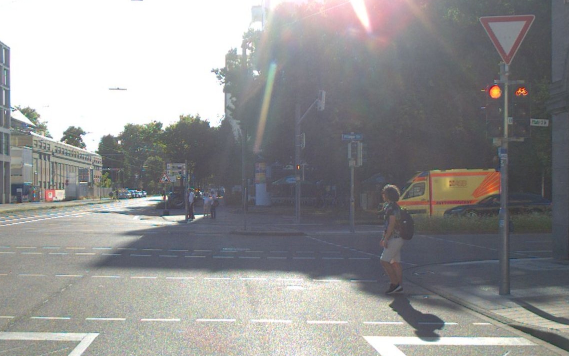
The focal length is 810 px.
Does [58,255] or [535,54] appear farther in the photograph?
[535,54]

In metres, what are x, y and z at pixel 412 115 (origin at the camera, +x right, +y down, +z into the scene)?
(7.47, -3.50, 47.98)

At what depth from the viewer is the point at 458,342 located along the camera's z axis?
891cm

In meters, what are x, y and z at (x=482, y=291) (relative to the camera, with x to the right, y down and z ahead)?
(3.26, 1.78, 13.46)

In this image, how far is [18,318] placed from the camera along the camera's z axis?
10.1 meters

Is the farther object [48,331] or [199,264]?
[199,264]

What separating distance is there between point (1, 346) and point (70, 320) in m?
1.85

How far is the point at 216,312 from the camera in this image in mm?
10843

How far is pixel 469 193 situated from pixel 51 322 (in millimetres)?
34579

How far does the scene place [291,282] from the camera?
15.1 metres

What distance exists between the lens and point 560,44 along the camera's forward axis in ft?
61.1

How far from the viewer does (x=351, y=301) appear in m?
12.4

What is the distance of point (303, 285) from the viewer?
1450 centimetres

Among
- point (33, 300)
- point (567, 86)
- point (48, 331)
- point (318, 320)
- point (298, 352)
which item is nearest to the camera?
point (298, 352)

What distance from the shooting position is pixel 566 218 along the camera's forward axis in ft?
59.9

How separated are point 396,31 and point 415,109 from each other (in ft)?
14.1

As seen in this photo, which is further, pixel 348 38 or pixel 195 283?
pixel 348 38

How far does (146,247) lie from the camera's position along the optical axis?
23.2m

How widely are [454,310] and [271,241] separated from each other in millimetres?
14533

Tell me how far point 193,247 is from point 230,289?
32.1 ft

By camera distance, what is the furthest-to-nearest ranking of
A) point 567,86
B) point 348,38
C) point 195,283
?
point 348,38 → point 567,86 → point 195,283

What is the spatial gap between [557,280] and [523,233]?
49.2 ft

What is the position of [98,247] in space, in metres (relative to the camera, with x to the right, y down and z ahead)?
(-5.37, 1.91, 23.02)
